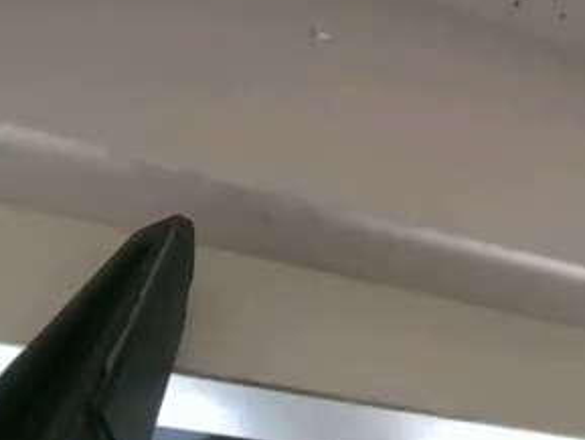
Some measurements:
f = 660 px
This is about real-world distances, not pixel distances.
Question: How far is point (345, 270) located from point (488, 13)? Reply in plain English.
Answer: Between point (345, 270) and point (488, 13), the distance is 15.1 centimeters.

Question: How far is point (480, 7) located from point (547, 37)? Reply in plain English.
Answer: Between point (480, 7) and point (547, 37), the distance is 3.0 centimeters.

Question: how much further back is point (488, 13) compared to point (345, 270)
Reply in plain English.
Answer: The distance from the camera to point (488, 13) minus the distance to point (345, 270) comes out to 10.0 centimeters.

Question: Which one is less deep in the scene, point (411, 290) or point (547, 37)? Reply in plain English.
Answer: Looking at point (411, 290) and point (547, 37), the camera sits closer to point (411, 290).

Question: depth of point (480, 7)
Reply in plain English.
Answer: Along the camera's viewing axis, point (480, 7) is 25.6 centimeters out.

